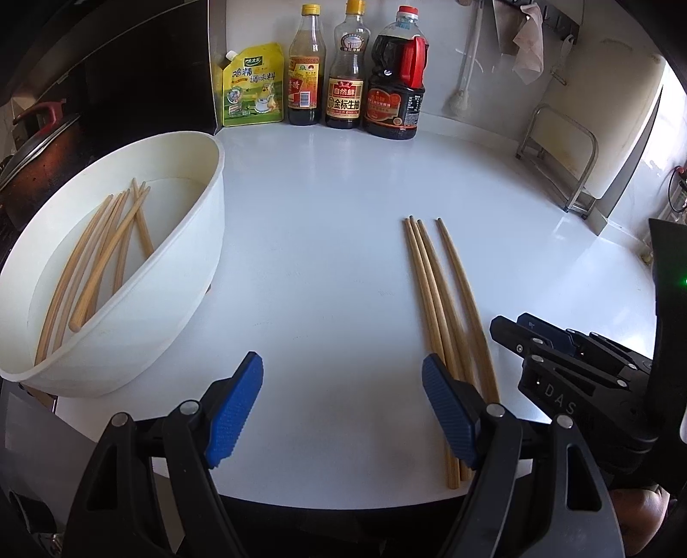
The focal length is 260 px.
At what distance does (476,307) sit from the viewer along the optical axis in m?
0.20

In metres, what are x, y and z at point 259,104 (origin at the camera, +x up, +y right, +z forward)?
(0.351, -0.160, 0.395)

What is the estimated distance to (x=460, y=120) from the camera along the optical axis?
17.37 inches

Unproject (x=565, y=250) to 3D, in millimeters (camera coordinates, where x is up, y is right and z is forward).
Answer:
(54, 319, 274)

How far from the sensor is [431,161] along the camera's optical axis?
1.186ft

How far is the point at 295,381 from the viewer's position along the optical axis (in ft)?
0.51

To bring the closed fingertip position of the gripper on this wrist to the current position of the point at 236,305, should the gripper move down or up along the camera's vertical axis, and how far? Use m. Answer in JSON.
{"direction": "up", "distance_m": 0.021}

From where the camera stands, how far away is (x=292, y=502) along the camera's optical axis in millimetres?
109

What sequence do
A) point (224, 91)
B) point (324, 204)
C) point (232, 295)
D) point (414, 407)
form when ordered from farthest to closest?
point (224, 91), point (324, 204), point (232, 295), point (414, 407)

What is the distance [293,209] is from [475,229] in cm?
20.1

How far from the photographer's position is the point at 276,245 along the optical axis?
223 mm

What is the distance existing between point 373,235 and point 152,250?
19.8 cm

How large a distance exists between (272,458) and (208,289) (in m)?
0.13

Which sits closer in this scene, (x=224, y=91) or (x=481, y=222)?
(x=481, y=222)

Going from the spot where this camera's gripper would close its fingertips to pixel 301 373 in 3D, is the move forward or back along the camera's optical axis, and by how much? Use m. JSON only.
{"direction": "forward", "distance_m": 0.028}

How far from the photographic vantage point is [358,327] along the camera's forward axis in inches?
7.19

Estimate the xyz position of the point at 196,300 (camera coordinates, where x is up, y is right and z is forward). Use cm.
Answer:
(-0.8, -9.9, 15.9)

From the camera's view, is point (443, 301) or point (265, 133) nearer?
point (443, 301)

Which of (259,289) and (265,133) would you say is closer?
(259,289)

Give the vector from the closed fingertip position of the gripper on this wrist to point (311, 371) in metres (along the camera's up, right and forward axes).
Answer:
(-0.018, -0.020, 0.030)

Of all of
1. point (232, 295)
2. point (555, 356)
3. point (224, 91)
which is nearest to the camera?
point (555, 356)

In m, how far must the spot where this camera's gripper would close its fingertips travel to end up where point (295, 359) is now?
0.05

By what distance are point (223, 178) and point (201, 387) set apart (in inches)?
10.21

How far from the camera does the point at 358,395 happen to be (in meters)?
0.15

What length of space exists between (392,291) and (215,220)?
0.14 metres

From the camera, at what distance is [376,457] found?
130 millimetres

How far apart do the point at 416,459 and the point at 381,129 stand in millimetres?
459
